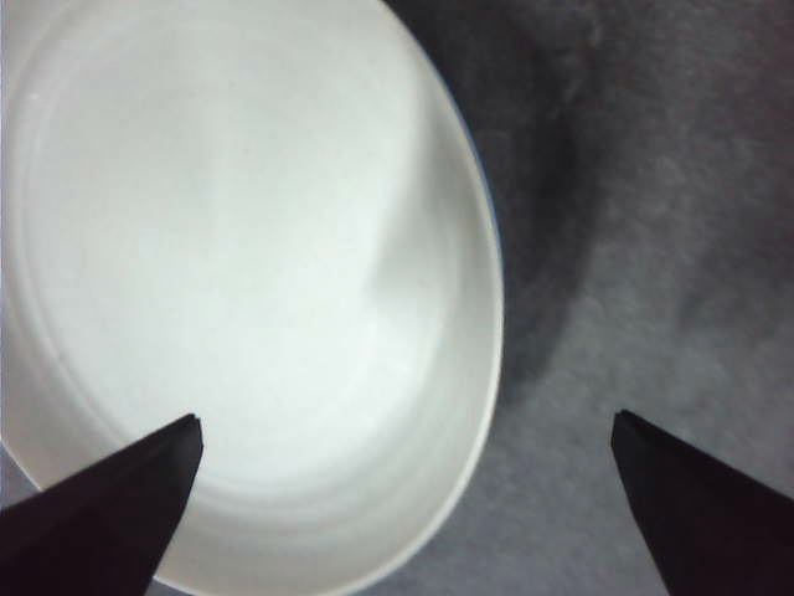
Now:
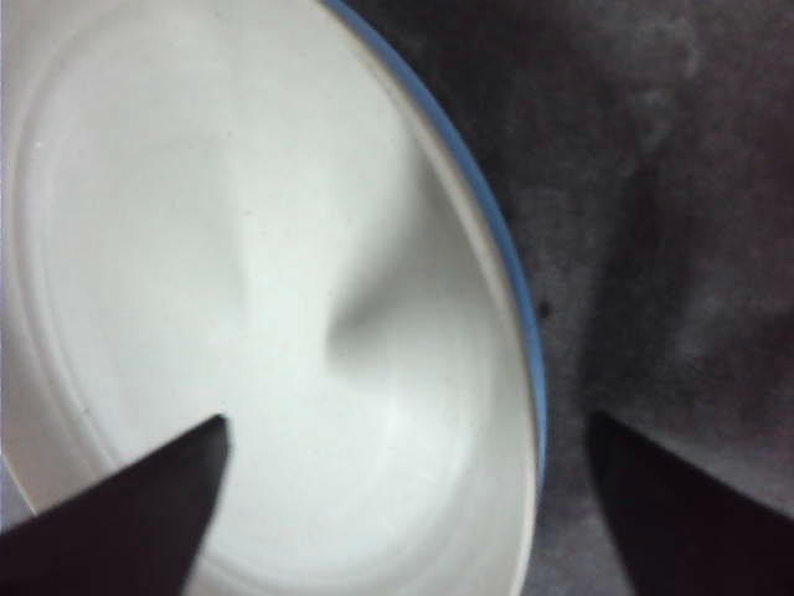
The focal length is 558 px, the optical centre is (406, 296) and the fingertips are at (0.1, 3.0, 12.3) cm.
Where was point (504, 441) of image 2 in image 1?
[471, 322]
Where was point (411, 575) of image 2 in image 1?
[388, 459]
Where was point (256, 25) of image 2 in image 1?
out of view
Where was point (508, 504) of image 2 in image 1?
[474, 372]
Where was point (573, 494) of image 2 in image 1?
[516, 381]
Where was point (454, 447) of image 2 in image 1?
[427, 339]
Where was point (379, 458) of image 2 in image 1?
[360, 361]
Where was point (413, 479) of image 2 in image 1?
[391, 374]
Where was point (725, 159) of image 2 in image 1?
[620, 105]
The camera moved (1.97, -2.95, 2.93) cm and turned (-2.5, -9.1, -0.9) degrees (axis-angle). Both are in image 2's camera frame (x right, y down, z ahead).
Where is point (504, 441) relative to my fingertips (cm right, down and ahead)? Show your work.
In image 1: (471, 322)
Lens distortion: small
With the camera's turn undone = (471, 322) rotated by (2.5, 9.1, 0.9) degrees = (563, 300)
Parallax in y = 300 − 441 = -141 px
Pixels from centre = 300 − 296 = 4 px
Depth = (focal length × move down − pixels from centre × move ahead) ÷ parallax = (558 × (-2.95) − 4 × 2.93) ÷ (-141) = (-1646.1 − 11.72) ÷ (-141) = -1657.82 ÷ (-141) = 11.8 cm
Right of the camera = (x − centre x) × depth ÷ focal length = (504 − 406) × 11.8 ÷ 558 = 2.1 cm
Down from the camera = (y − centre y) × depth ÷ focal length = (441 − 296) × 11.8 ÷ 558 = 3.1 cm
Offset = (right, down, depth) − fingertips = (2.1, 3.1, 11.8) − (0.1, 3.0, 12.3) = (2.0, 0.1, -0.5) cm
Would the fingertips close on that exact spot? yes
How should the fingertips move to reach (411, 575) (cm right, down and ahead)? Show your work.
In image 1: (388, 459)
Lens distortion: small
With the camera's turn undone = (388, 459) rotated by (2.5, 9.1, 0.9) degrees = (474, 434)
Parallax in y = 434 − 575 = -141 px
Pixels from centre = 434 − 296 = 138 px
Depth = (focal length × move down − pixels from centre × move ahead) ÷ parallax = (558 × (-2.95) − 138 × 2.93) ÷ (-141) = (-1646.1 − 404.34) ÷ (-141) = -2050.44 ÷ (-141) = 14.5 cm
Right of the camera = (x − centre x) × depth ÷ focal length = (411 − 406) × 14.5 ÷ 558 = 0.1 cm
Down from the camera = (y − centre y) × depth ÷ focal length = (575 − 296) × 14.5 ÷ 558 = 7.2 cm
Offset = (right, down, depth) − fingertips = (0.1, 7.2, 14.5) − (0.1, 3.0, 12.3) = (0.0, 4.2, 2.2) cm
Would the fingertips close on that exact spot? no
